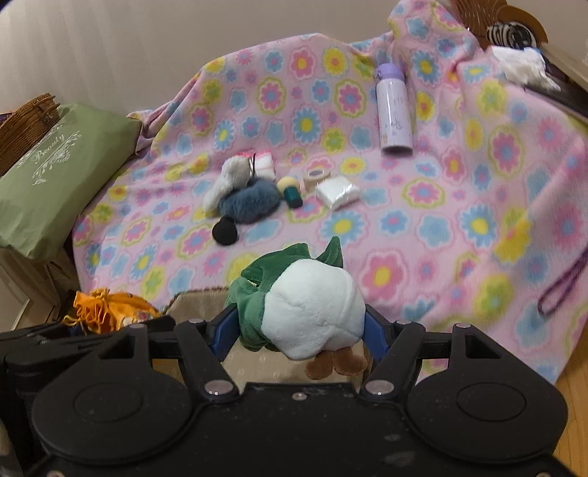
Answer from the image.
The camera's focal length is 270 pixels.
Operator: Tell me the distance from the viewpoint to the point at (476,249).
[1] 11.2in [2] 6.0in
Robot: [1]
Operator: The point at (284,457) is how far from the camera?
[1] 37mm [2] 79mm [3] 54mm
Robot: [1]
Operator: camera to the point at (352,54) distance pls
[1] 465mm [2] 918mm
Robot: [1]
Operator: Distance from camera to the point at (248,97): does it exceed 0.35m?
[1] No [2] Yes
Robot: [2]
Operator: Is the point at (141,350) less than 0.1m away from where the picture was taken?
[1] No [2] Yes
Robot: [2]
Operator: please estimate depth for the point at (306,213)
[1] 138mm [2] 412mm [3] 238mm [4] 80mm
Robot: [2]
